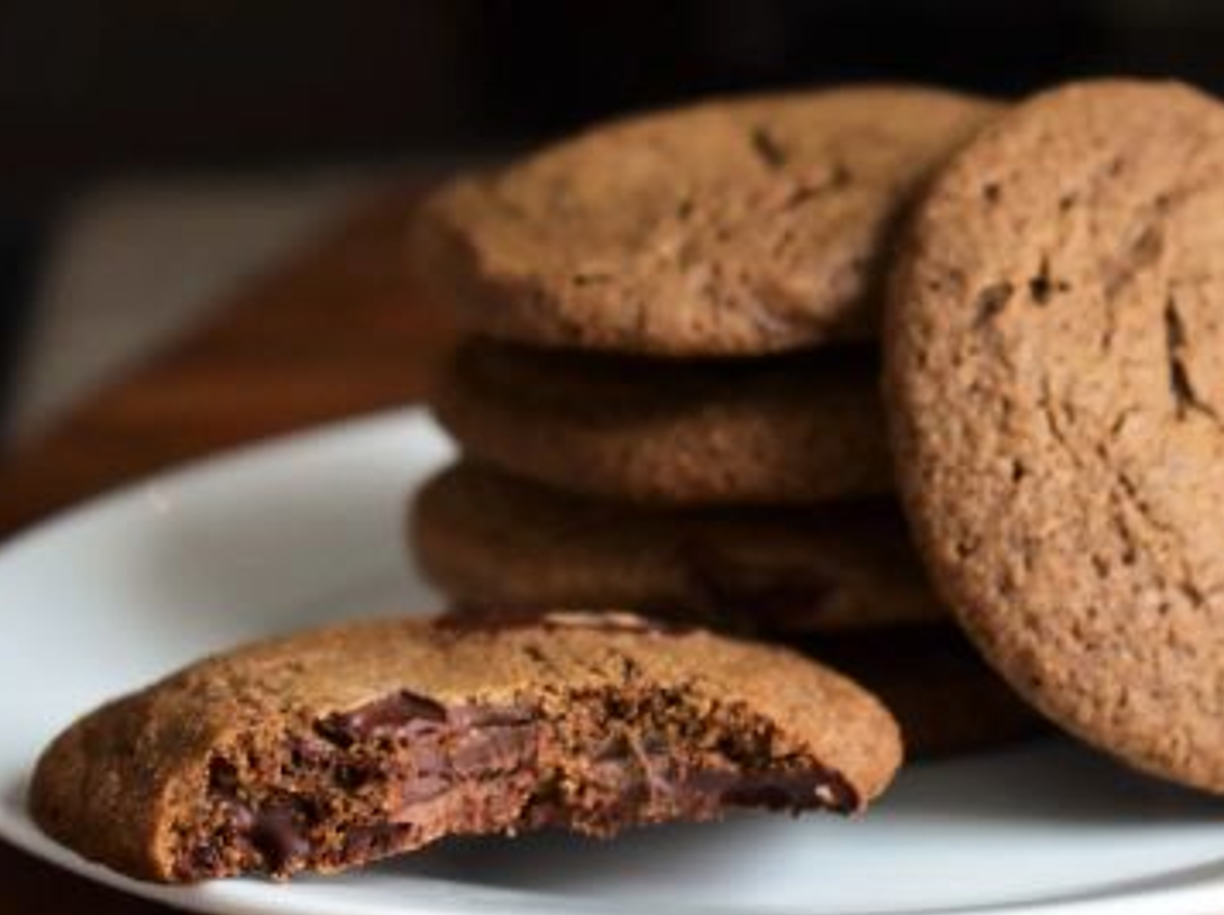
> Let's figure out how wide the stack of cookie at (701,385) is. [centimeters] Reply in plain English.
6.8 cm, roughly.
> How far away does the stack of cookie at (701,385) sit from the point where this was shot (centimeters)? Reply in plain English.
About 40.6 cm.
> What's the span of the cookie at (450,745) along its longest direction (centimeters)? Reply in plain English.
Roughly 7.3 cm.
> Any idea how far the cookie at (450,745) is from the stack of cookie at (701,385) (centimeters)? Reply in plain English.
Approximately 6.2 cm.
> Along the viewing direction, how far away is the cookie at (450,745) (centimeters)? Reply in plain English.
It's 35.8 cm away.
